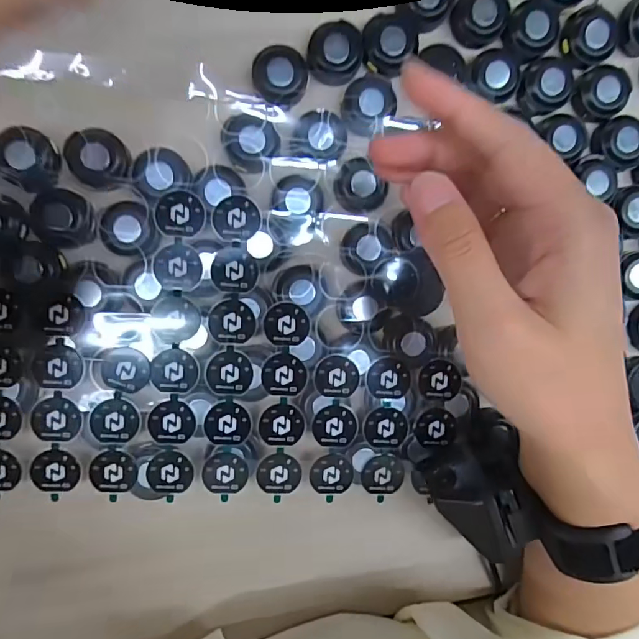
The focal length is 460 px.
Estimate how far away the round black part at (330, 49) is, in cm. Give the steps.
Edges: (334, 21), (334, 86)
Physical span ~ 3.5 cm
Span in the image = 86 - 21 = 65 px
Depth = focal length * physical span / span in the image = 460 * 3.5 / 65 = 24.8 cm
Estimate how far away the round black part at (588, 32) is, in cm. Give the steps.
Edges: (587, 6), (587, 66)
Physical span ~ 3.4 cm
Span in the image = 66 - 6 = 60 px
Depth = focal length * physical span / span in the image = 460 * 3.4 / 60 = 26.1 cm
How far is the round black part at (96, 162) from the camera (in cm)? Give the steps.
Edges: (63, 157), (131, 157)
Physical span ~ 3.4 cm
Span in the image = 131 - 63 = 68 px
Depth = focal length * physical span / span in the image = 460 * 3.4 / 68 = 23.0 cm
